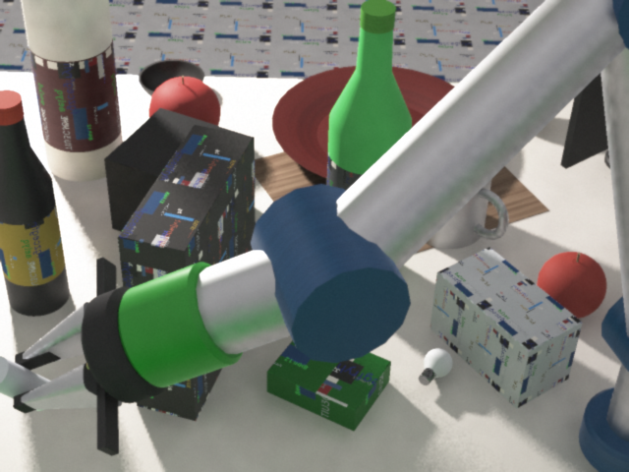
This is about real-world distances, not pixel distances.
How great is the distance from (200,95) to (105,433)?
68.6 centimetres

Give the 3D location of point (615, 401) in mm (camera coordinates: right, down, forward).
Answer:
(252, 139, 953)

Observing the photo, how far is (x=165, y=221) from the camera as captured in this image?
90.6cm

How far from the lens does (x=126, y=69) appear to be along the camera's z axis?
2942 mm

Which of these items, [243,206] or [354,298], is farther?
[243,206]

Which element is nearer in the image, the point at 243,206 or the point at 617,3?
the point at 617,3

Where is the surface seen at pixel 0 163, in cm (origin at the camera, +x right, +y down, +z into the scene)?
(-27.7, -6.4, 100.4)

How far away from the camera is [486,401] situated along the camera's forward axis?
103.5 cm

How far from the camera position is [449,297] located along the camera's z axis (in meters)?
1.054

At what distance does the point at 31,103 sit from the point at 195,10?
6.110ft

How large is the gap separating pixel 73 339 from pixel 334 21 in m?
2.565

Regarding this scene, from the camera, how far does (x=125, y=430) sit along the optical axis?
999 millimetres

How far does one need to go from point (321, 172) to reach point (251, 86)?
0.224 m

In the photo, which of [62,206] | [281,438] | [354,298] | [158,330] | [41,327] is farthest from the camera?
[62,206]

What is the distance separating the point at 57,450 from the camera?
98.0 centimetres

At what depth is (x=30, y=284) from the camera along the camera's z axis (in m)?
1.077

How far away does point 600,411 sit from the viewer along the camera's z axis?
98.3 cm
